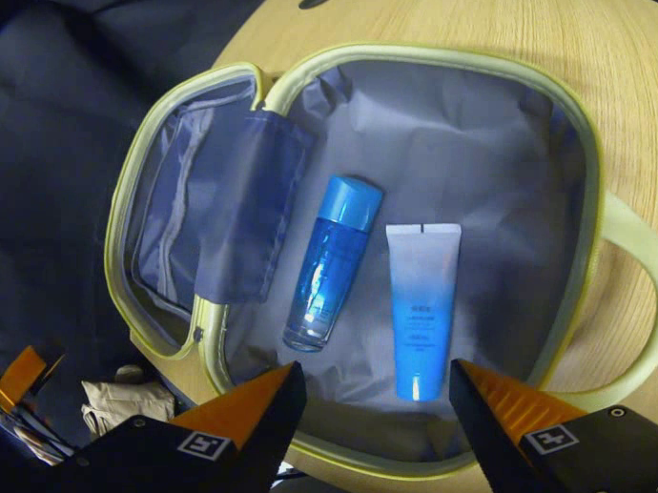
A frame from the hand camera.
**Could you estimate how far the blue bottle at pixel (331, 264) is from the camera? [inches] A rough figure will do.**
8

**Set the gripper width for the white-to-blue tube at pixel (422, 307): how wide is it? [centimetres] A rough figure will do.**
4

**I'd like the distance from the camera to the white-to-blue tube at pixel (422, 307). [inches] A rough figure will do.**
8

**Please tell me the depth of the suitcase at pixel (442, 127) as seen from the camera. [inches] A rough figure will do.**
8

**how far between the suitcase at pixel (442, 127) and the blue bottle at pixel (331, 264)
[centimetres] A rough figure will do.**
14

